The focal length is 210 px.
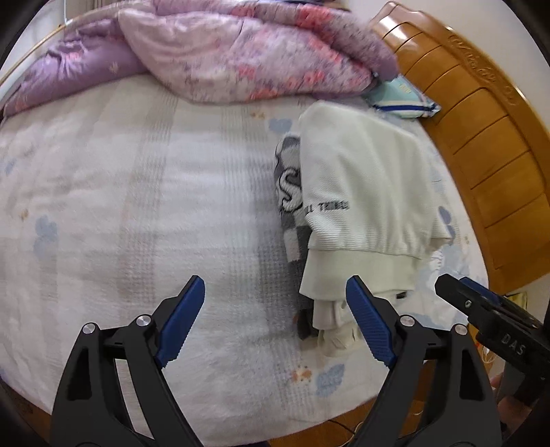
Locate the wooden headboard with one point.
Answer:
[487,137]

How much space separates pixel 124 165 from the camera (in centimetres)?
31.6

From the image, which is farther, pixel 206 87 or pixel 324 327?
pixel 206 87

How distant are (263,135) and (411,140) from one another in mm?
312

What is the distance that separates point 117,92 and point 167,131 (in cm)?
26.7

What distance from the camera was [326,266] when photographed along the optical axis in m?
0.247

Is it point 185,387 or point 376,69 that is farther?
point 376,69

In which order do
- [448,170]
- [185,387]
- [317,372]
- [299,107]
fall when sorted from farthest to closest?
[448,170], [299,107], [317,372], [185,387]

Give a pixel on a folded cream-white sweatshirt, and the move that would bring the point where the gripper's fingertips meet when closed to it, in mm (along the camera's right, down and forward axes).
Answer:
(357, 185), offset (114, -85, 141)

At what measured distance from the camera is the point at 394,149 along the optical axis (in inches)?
12.28

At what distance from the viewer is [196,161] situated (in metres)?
0.363

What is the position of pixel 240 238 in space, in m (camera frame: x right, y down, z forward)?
(-0.055, 0.027, 0.336)

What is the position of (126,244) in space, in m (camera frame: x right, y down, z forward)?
(-0.237, 0.036, 0.274)

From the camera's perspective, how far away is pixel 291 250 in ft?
1.029

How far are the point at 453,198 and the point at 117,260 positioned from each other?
102.8 cm

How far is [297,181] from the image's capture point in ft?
1.053

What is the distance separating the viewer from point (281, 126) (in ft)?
1.516

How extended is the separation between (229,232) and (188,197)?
0.094 m

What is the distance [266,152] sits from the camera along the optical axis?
0.418 meters

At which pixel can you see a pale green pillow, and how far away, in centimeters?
(402, 100), 66.2 centimeters
